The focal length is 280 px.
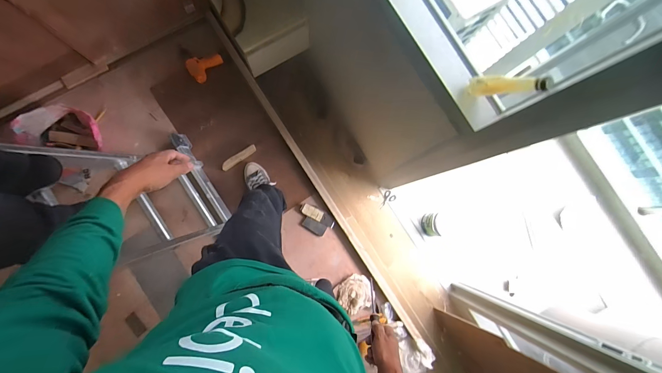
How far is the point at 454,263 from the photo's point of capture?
1.84 m

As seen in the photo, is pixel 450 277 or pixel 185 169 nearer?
pixel 185 169

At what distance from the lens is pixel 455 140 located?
0.90 m

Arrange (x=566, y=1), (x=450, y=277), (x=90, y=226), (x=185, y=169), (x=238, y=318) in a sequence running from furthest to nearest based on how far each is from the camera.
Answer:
(x=450, y=277) → (x=566, y=1) → (x=185, y=169) → (x=90, y=226) → (x=238, y=318)

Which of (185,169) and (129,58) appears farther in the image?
(129,58)

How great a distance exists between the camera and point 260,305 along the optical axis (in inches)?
13.95

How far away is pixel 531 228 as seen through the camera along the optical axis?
2.05 m

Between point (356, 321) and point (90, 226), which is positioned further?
point (356, 321)

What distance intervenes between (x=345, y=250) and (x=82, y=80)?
1.49 m

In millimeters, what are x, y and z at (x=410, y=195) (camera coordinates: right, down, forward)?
(514, 61, 1849)

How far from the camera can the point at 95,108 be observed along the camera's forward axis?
1.39m

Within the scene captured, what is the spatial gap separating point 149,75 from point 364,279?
4.783 feet

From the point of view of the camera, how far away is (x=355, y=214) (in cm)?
184.0

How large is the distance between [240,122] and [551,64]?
1470mm

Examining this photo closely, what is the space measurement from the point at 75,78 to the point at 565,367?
8.656 ft

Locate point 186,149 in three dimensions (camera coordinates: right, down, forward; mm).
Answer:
(-680, -173, 1336)

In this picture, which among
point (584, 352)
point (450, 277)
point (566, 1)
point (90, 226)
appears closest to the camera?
point (90, 226)

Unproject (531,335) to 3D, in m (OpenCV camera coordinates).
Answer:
(0.950, 0.706, 1.347)

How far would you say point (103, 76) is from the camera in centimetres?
137.4

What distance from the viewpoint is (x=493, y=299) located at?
152.2cm

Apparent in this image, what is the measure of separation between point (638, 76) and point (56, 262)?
0.81m

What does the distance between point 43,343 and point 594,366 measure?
1535mm

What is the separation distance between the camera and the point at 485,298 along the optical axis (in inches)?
62.81
